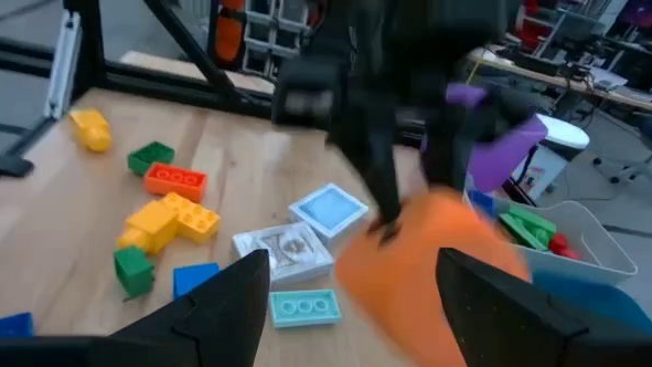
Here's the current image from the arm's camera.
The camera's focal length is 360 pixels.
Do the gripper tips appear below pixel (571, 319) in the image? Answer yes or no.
No.

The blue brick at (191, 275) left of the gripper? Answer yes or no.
Yes.

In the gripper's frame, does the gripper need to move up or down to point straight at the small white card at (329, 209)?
In the end effector's frame, the vertical direction toward the small white card at (329, 209) is down.

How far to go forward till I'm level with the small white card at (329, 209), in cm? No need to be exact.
The small white card at (329, 209) is 32 centimeters ahead.

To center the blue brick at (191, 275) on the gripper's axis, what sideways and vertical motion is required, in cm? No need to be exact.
Aligning the claw with the blue brick at (191, 275) in gripper coordinates takes 12 centimeters to the left and 11 centimeters down.

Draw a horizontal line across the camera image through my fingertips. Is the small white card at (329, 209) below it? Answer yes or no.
No.

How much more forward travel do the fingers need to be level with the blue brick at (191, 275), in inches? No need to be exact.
Close to 7 inches.

